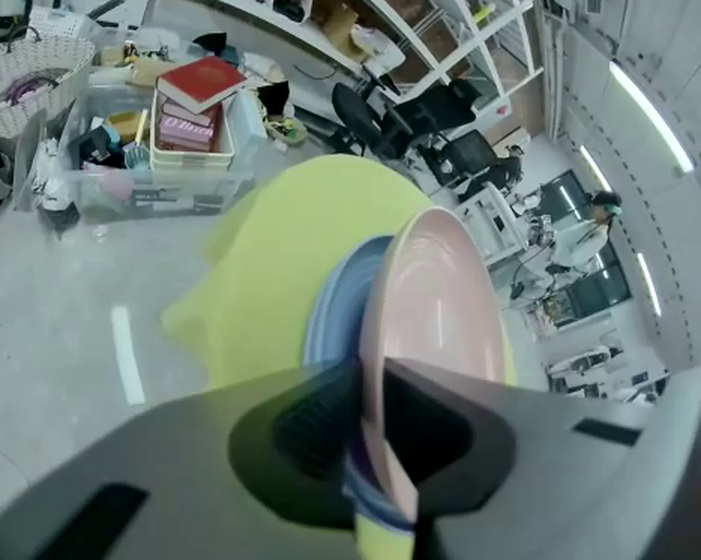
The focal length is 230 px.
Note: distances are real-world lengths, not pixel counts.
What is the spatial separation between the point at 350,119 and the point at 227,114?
0.687m

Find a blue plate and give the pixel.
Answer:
(333,313)

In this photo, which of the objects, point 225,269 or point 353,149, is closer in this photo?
point 225,269

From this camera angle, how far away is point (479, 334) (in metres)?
0.211

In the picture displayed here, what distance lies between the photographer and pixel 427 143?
1.892m

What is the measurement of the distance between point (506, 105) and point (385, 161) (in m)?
1.710

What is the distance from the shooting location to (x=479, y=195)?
1.535m

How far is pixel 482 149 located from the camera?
1.878 meters

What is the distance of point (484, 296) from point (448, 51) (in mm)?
2850

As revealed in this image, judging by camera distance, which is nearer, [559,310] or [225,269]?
[225,269]

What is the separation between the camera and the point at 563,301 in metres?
4.060

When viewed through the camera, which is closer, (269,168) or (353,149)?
(269,168)

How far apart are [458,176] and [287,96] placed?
158.9cm

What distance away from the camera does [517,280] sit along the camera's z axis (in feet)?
5.065

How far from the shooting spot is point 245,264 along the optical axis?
0.508ft

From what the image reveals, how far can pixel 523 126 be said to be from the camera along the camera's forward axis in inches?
131.77

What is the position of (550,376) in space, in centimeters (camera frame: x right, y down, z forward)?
(402.9, 213.4, 360.5)

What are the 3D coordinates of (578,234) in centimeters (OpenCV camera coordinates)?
(156.2, -26.0, 111.2)

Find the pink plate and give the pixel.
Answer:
(446, 301)
